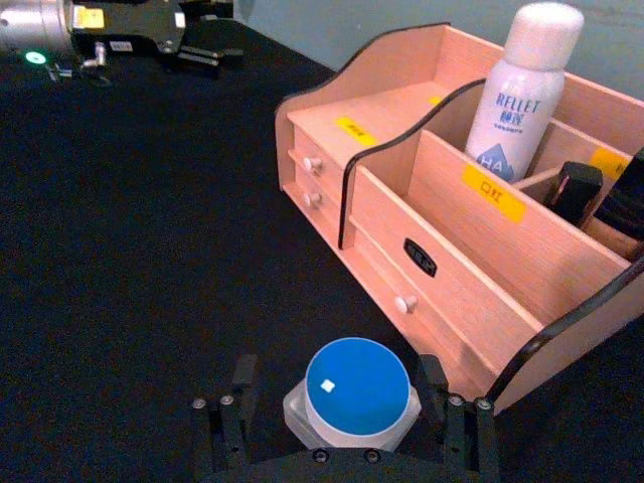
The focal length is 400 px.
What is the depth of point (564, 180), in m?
0.225
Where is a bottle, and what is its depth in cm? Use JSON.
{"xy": [524, 85], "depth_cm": 22.6}
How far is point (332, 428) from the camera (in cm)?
18.4
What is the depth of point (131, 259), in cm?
33.4
